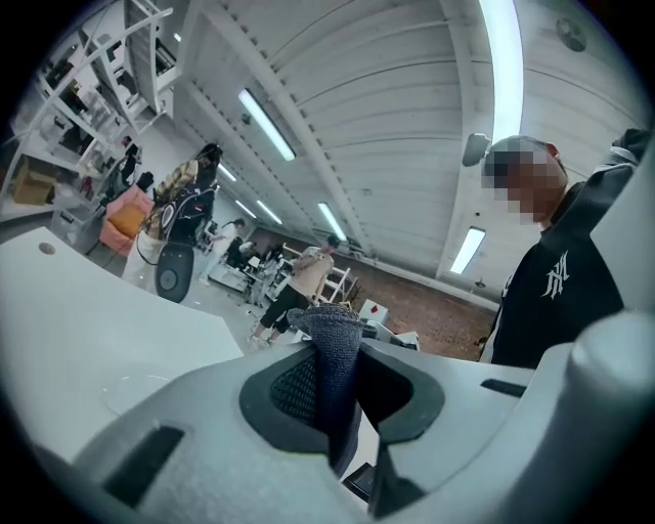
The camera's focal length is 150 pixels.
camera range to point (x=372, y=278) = 459cm
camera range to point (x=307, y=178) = 324cm
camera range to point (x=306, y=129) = 192cm
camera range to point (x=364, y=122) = 150cm
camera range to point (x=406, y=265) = 443cm
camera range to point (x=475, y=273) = 271cm
